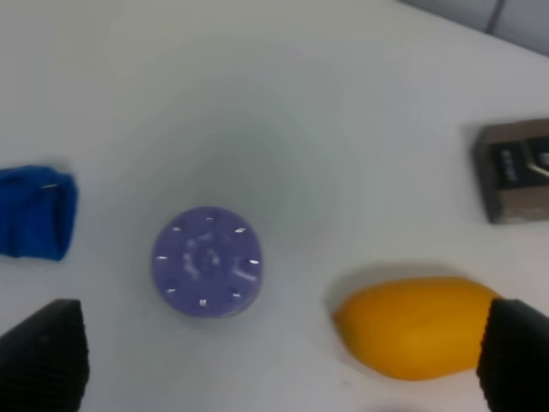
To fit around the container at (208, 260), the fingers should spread 7.4 cm.
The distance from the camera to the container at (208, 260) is 34.3 cm.
